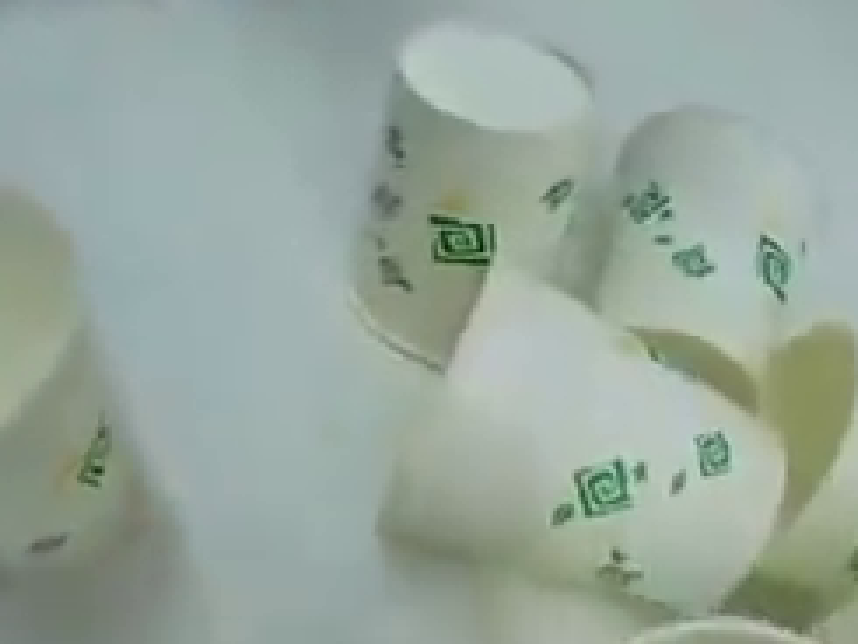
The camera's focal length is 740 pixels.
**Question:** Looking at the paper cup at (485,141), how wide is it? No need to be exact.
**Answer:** Approximately 5 centimetres

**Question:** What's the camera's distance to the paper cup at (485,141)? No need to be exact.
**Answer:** Approximately 17 centimetres

